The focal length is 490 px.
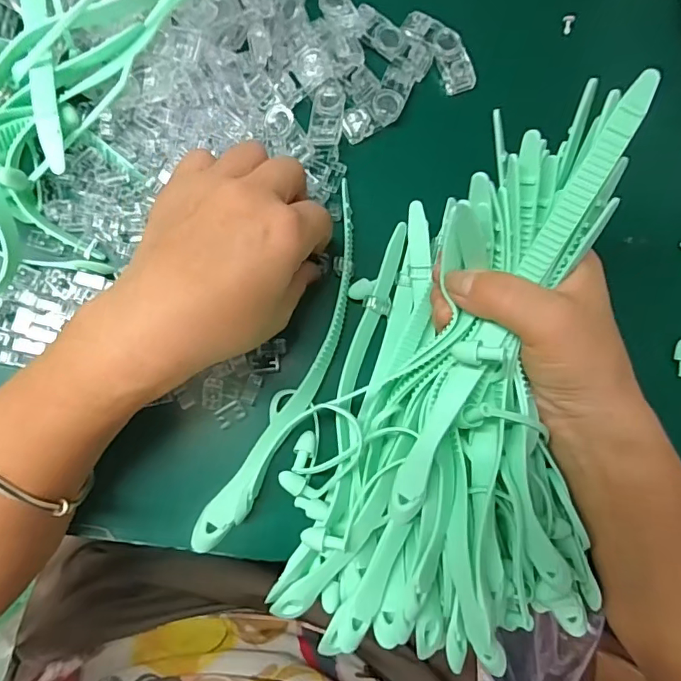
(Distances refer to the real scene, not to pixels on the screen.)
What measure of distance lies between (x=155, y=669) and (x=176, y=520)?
13.7 centimetres

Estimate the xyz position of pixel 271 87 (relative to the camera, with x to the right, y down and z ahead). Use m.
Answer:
(-0.041, -0.150, 0.289)

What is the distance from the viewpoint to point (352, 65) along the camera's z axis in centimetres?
29.3

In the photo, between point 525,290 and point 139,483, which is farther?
point 139,483

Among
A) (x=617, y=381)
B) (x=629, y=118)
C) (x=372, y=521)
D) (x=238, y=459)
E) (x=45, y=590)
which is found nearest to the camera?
(x=629, y=118)

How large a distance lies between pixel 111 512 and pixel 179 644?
147mm

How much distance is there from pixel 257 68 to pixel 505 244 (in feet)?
0.59

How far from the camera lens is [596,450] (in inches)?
9.38

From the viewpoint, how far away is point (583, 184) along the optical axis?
20.5cm

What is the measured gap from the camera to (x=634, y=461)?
23.6 centimetres

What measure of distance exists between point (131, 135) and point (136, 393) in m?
0.16

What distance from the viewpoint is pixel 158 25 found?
26.5 centimetres

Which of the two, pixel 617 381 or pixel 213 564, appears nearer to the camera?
pixel 617 381

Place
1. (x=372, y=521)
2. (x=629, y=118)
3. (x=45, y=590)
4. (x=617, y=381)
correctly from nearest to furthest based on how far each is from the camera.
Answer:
(x=629, y=118), (x=617, y=381), (x=372, y=521), (x=45, y=590)

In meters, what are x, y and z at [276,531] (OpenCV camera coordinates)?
(-0.035, 0.104, 0.265)

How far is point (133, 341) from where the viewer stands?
0.624 ft

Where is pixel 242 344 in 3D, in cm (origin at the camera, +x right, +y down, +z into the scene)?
(-4.2, 0.2, 20.9)

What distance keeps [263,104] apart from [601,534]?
12.04 inches

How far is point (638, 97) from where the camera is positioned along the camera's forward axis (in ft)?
0.66

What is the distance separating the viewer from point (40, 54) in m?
0.25

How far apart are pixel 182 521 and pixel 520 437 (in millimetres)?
181

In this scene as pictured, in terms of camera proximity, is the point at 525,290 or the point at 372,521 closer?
the point at 525,290

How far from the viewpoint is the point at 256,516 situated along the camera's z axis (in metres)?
0.27
